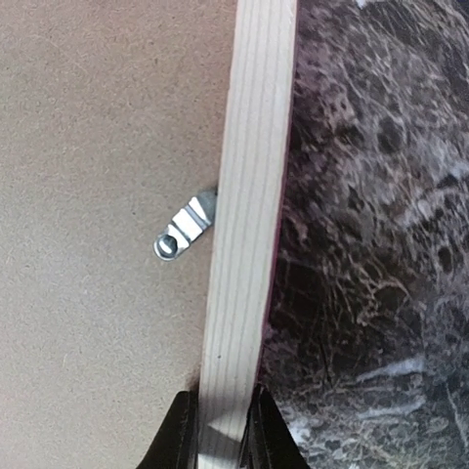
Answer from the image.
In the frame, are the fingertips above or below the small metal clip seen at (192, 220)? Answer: Below
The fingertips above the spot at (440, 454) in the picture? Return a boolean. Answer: True
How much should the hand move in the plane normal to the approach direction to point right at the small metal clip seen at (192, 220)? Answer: 0.9 centimetres left and 5.1 centimetres up
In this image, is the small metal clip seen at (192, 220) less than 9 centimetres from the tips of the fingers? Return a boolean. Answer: True
